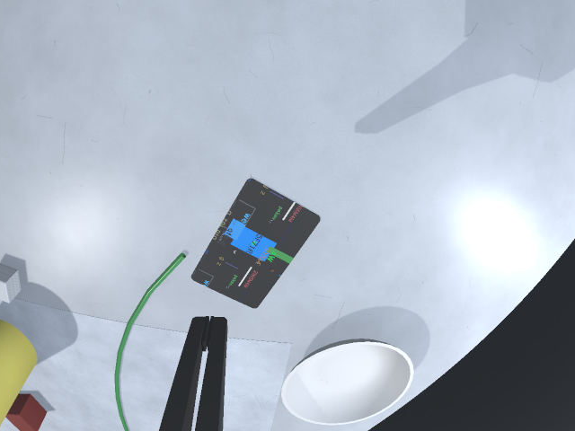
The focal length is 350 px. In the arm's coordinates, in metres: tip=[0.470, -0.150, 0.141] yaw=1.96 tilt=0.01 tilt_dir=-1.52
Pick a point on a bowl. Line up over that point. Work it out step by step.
Bowl: at (347, 382)
Going straight down, the gripper lands at: (231, 214)
Offset right in the picture ≈ 0.095 m
Offset up in the picture ≈ -0.161 m
Picture right, in the arm's axes = (cos(yaw), sin(yaw)) = (cos(1.96), sin(1.96)) = (-0.379, 0.925)
Picture up, in the arm's axes = (-sin(yaw), cos(yaw)) = (-0.925, -0.379)
Move = offset right × picture right + offset up × picture up = 0.095 × (-0.379, 0.925) + (-0.161) × (-0.925, -0.379) = (0.113, 0.149) m
New position = tip + move = (0.470, -0.150) + (0.113, 0.149) = (0.583, -0.001) m
Distance to move = √(0.113² + 0.149²) = 0.187 m
Lined up to begin with (within 0.02 m)? 0.187 ≥ 0.02, so no
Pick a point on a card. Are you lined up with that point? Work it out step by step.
Card: at (254, 244)
Going straight down, the gripper lands at: (231, 214)
Offset right in the picture ≈ 0.015 m
Offset up in the picture ≈ -0.021 m
Picture right, in the arm's axes = (cos(yaw), sin(yaw)) = (cos(1.96), sin(1.96)) = (-0.379, 0.925)
Picture up, in the arm's axes = (-sin(yaw), cos(yaw)) = (-0.925, -0.379)
Move = offset right × picture right + offset up × picture up = 0.015 × (-0.379, 0.925) + (-0.021) × (-0.925, -0.379) = (0.014, 0.022) m
New position = tip + move = (0.470, -0.150) + (0.014, 0.022) = (0.484, -0.128) m
Distance to move = √(0.014² + 0.022²) = 0.026 m
Lined up (within 0.02 m)? 0.026 ≥ 0.02, so no
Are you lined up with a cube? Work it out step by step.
Cube: at (26, 413)
Going straight down, the gripper lands at: (231, 214)
Offset right in the picture ≈ -0.251 m
Offset up in the picture ≈ -0.238 m
Picture right, in the arm's axes = (cos(yaw), sin(yaw)) = (cos(1.96), sin(1.96)) = (-0.379, 0.925)
Picture up, in the arm's axes = (-sin(yaw), cos(yaw)) = (-0.925, -0.379)
Move = offset right × picture right + offset up × picture up = -0.251 × (-0.379, 0.925) + (-0.238) × (-0.925, -0.379) = (0.315, -0.142) m
New position = tip + move = (0.470, -0.150) + (0.315, -0.142) = (0.785, -0.292) m
Distance to move = √(0.315² + (-0.142)²) = 0.346 m
Lined up (within 0.02 m)? 0.346 ≥ 0.02, so no
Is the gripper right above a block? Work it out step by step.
Block: at (4, 282)
Going straight down, the gripper lands at: (231, 214)
Offset right in the picture ≈ -0.186 m
Offset up in the picture ≈ -0.051 m
Picture right, in the arm's axes = (cos(yaw), sin(yaw)) = (cos(1.96), sin(1.96)) = (-0.379, 0.925)
Picture up, in the arm's axes = (-sin(yaw), cos(yaw)) = (-0.925, -0.379)
Move = offset right × picture right + offset up × picture up = -0.186 × (-0.379, 0.925) + (-0.051) × (-0.925, -0.379) = (0.118, -0.153) m
New position = tip + move = (0.470, -0.150) + (0.118, -0.153) = (0.588, -0.303) m
Distance to move = √(0.118² + (-0.153)²) = 0.193 m
Lined up (within 0.02 m)? 0.193 ≥ 0.02, so no
